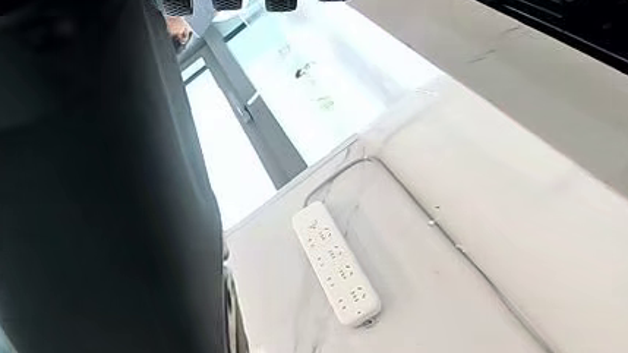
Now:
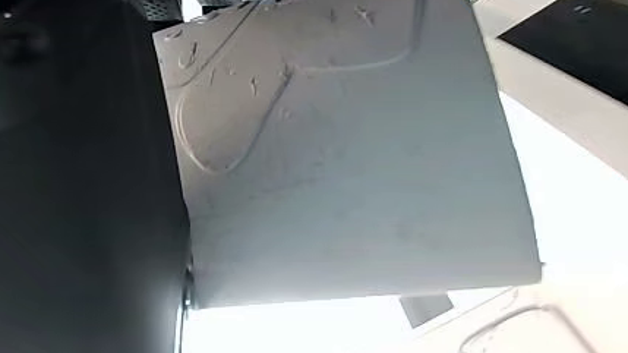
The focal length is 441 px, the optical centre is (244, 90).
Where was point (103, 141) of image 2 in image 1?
on the gripper
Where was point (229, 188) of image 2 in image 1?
out of view
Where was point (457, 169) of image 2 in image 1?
out of view
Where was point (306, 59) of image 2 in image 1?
out of view
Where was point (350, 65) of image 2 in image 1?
out of view
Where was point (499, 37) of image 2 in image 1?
out of view
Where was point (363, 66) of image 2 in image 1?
out of view
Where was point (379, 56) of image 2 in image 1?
out of view
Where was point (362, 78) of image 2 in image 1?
out of view
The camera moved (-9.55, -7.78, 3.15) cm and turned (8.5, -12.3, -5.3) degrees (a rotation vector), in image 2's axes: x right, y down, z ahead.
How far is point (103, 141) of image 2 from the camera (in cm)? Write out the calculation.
Same point in image 1: it moves with the camera, so can't triangulate
Depth by eye ≈ 5.1 cm
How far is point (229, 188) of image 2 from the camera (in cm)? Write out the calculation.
Same point in image 1: out of view, so can't triangulate
Depth by eye ≈ 8.2 cm
